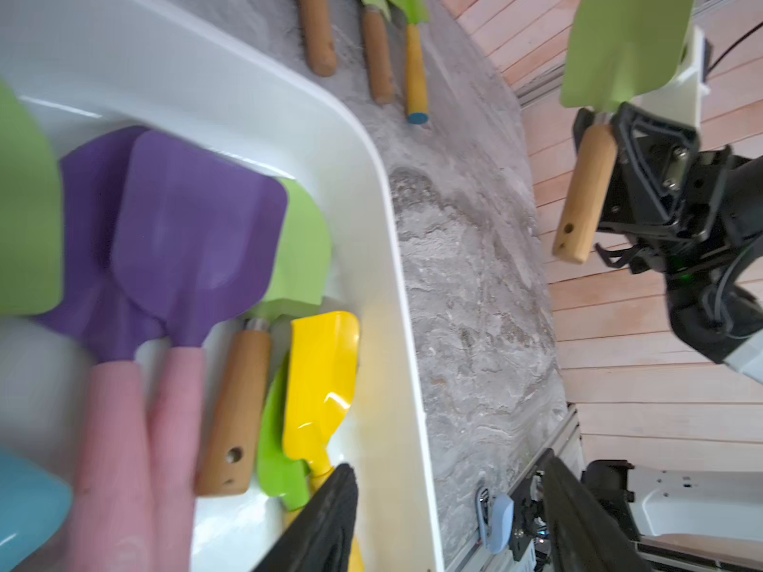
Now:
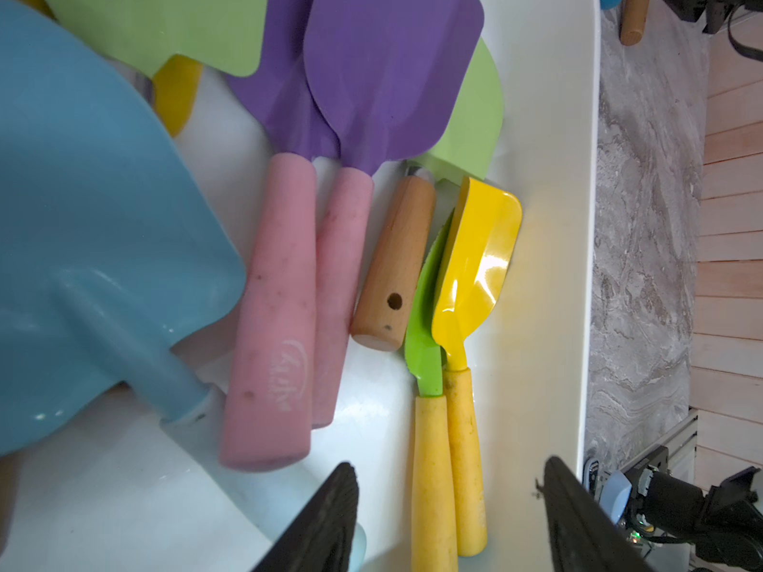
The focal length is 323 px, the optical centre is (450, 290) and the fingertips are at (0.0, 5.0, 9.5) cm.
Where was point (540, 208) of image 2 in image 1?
[373, 315]
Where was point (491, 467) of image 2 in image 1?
[373, 546]
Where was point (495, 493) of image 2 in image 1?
[380, 568]
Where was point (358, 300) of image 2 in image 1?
[202, 459]
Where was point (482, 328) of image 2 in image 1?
[342, 427]
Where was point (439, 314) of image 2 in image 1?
[294, 433]
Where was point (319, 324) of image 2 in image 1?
[158, 503]
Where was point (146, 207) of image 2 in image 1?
out of view
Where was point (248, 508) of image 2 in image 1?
out of view
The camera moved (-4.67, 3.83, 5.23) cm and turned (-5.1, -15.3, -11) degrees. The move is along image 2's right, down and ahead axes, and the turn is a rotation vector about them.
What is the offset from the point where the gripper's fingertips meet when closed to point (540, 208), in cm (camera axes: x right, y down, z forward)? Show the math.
Same point in image 1: (373, 315)
Lens distortion: small
With the camera's turn undone = (373, 315) rotated by (5.1, 15.3, 11) degrees = (460, 279)
Disparity in x = 460 − 540 = -80 px
Pixels from centre = 460 − 450 = 10 px
Depth = (focal length × move right − pixels from centre × move ahead) / disparity = (323 × (-4.67) − 10 × 5.23) / (-80) = (-1508.41 − 52.3) / (-80) = -1560.71 / (-80) = 19.5 cm
Right of the camera ≈ 5.5 cm
Down from the camera ≈ -4.7 cm
From the fingertips = (right, down, depth) − fingertips = (5.5, -4.7, 19.5) − (0.0, 5.0, 9.5) = (5.5, -9.7, 10.0) cm
Between the fingers? no
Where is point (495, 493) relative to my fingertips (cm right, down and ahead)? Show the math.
Same point in image 1: (380, 568)
Lens distortion: small
With the camera's turn undone = (380, 568) rotated by (5.1, 15.3, 11) degrees = (425, 504)
Disparity in x = 425 − 495 = -70 px
Pixels from centre = 425 − 450 = -25 px
Depth = (focal length × move right − pixels from centre × move ahead) / disparity = (323 × (-4.67) − (-25) × 5.23) / (-70) = (-1508.41 − (-130.75)) / (-70) = -1377.66 / (-70) = 19.7 cm
Right of the camera ≈ 2.7 cm
Down from the camera ≈ 11.6 cm
From the fingertips = (right, down, depth) − fingertips = (2.7, 11.6, 19.7) − (0.0, 5.0, 9.5) = (2.7, 6.6, 10.2) cm
Between the fingers? no
